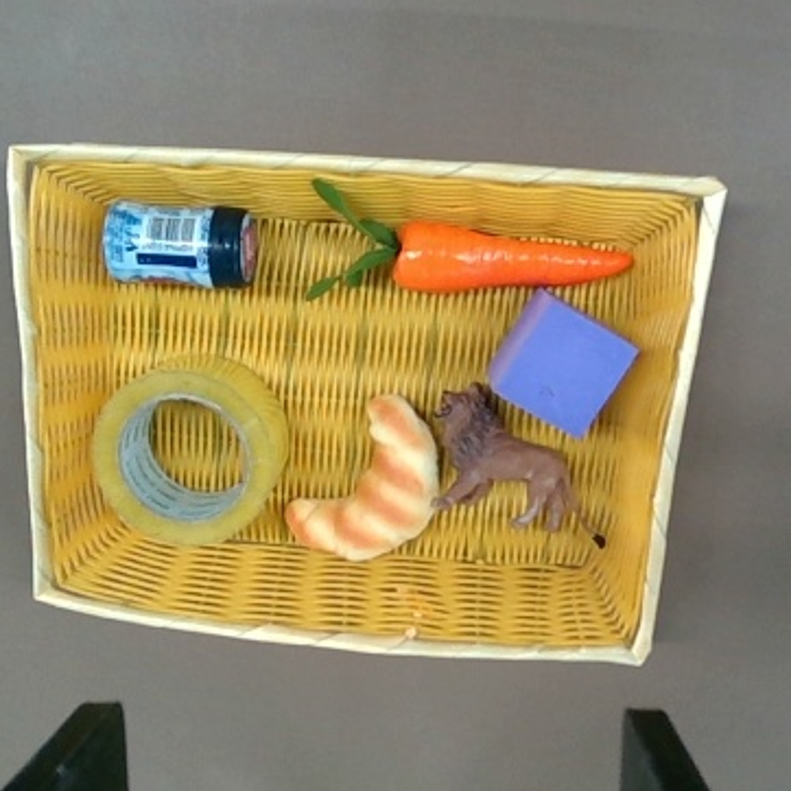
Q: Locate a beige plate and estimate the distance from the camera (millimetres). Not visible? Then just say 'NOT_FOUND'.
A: NOT_FOUND
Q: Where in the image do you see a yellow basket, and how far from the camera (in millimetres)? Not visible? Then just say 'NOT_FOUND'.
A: 368,167, 452 mm
